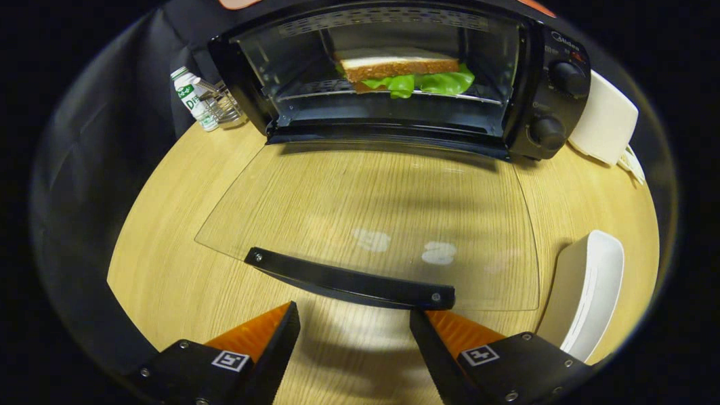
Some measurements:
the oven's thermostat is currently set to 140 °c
Which of point 424,324 or point 472,296 is the shorter distance from the camera? Answer in JSON. Answer: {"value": "point 424,324"}
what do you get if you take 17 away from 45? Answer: 28
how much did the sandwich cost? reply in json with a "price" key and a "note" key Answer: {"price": null, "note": "can't tell the price from the photo"}
How much farther than the door handle at pixel 349,280 is point 203,242 from the camera? Measure in inches. Answer in JSON. Answer: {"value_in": 3}
Range to the wooden table at pixel 180,268? Measure in inches. Answer in JSON. Answer: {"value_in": 7}
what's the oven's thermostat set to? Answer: 140 °c
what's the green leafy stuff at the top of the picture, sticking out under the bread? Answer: it looks like lettuce.
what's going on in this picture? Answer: a two-fingered gripper is in front of an open black appliance with a sandwich inside, all on a light wood surface.
